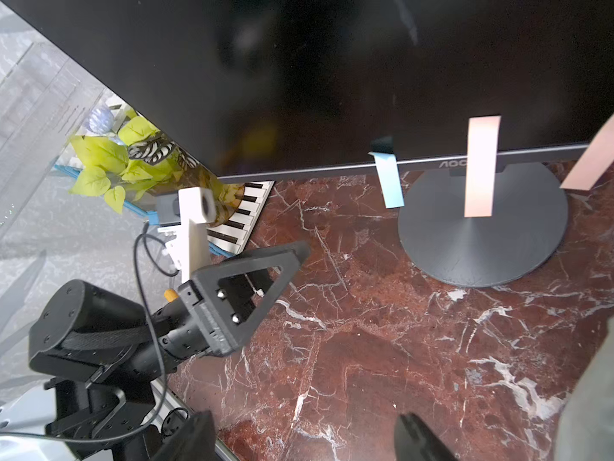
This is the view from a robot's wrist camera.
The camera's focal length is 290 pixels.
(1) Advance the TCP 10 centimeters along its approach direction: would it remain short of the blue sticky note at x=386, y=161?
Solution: Yes.
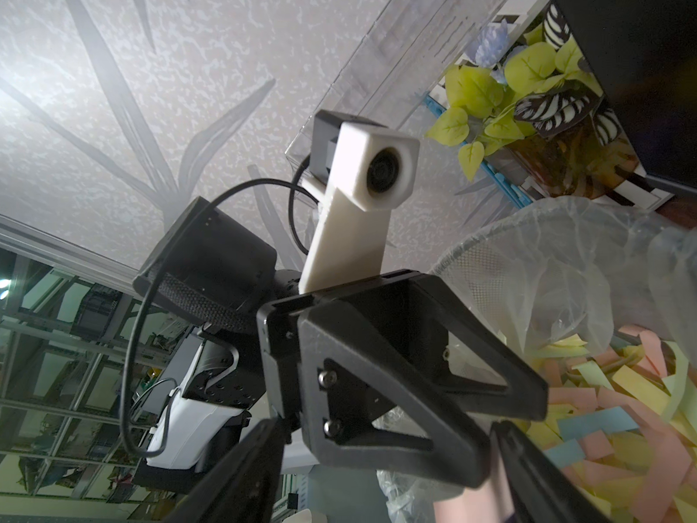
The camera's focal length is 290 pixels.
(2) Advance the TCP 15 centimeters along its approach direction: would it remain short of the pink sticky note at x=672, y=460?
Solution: No.
